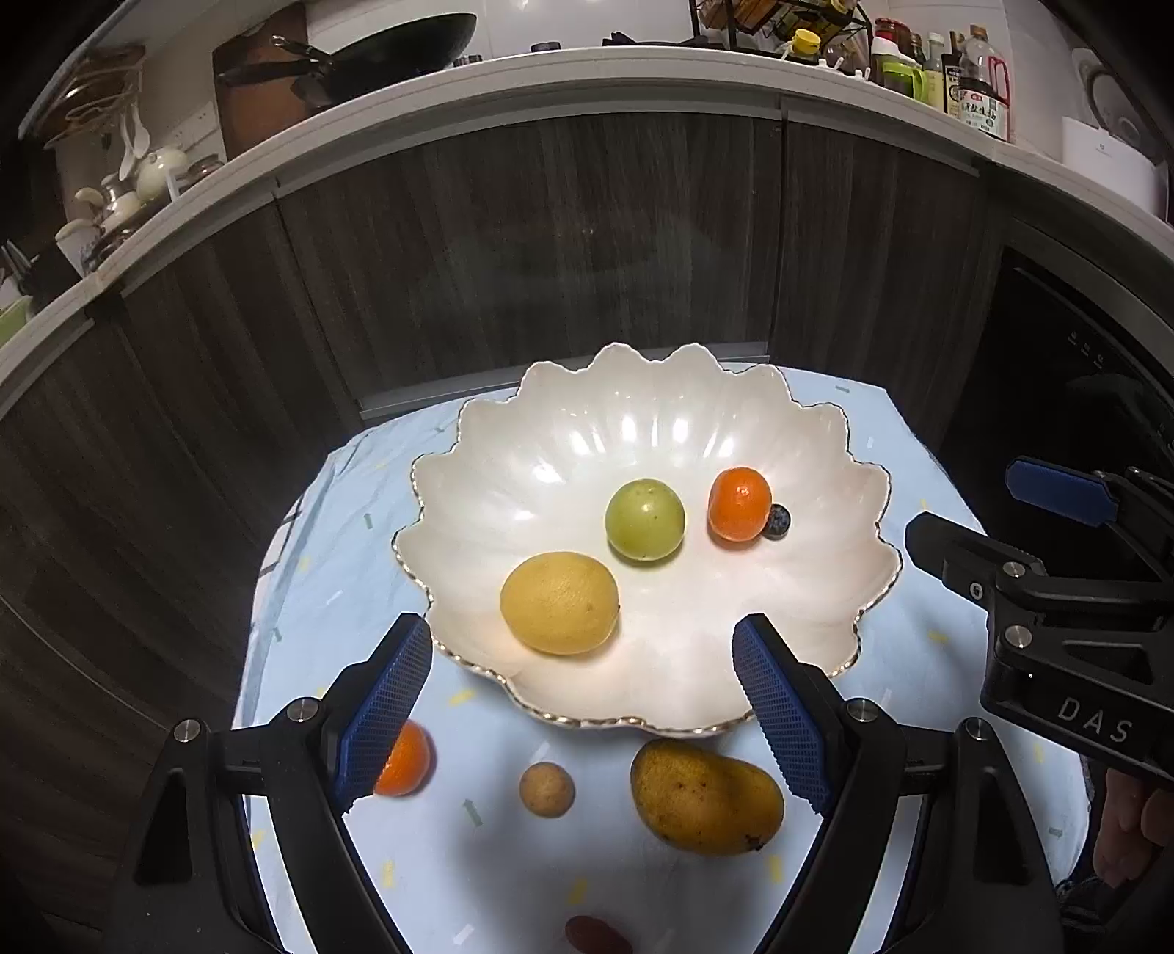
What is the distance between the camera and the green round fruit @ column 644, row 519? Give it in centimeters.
I'd estimate 25.1 centimeters.
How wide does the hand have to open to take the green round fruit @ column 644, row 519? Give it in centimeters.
4.8 centimeters wide.
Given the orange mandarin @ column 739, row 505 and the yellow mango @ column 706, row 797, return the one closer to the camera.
Looks like the yellow mango.
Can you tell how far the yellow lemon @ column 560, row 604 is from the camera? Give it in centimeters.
Depth: 20.6 centimeters.
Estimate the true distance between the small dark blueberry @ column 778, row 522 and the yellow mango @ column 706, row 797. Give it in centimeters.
17.3 centimeters or so.
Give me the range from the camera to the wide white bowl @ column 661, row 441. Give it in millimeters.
It's 336 millimeters away.
